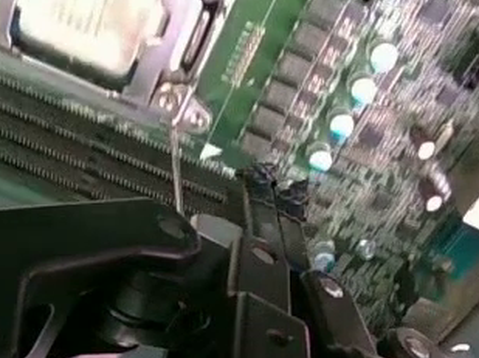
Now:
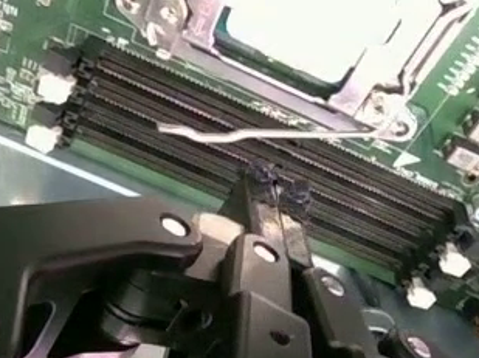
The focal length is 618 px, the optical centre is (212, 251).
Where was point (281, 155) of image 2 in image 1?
[95, 151]
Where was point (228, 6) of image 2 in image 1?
[18, 8]
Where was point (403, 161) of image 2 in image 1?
[208, 153]
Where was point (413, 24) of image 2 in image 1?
[181, 19]
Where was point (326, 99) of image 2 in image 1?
[120, 93]
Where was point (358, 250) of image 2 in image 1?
hidden
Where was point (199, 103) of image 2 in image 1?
[12, 101]
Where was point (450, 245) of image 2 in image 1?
hidden
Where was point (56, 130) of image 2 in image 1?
out of view
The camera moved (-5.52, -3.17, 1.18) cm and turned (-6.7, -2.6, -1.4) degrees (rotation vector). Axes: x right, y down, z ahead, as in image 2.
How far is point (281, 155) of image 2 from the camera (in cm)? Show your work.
In image 1: (95, 151)
Lens distortion: small
Corrected for the turn = (95, 151) rotated by (6.7, 2.6, 1.4) degrees = (125, 74)
Disparity in x = 125 − 281 = -156 px
Pixels from centre = 125 − 212 = -87 px
Depth = (focal length × move right − pixels from centre × move ahead) ÷ disparity = (618 × (-5.52) − (-87) × 1.18) ÷ (-156) = (-3411.36 − (-102.66)) ÷ (-156) = -3308.7 ÷ (-156) = 21.2 cm
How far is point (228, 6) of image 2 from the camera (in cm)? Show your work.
In image 1: (18, 8)
Lens distortion: small
Corrected for the turn = (18, 8) rotated by (6.7, 2.6, 1.4) degrees = (46, -81)
Disparity in x = 46 − 228 = -182 px
Pixels from centre = 46 − 212 = -166 px
Depth = (focal length × move right − pixels from centre × move ahead) ÷ disparity = (618 × (-5.52) − (-166) × 1.18) ÷ (-182) = (-3411.36 − (-195.88)) ÷ (-182) = -3215.48 ÷ (-182) = 17.7 cm
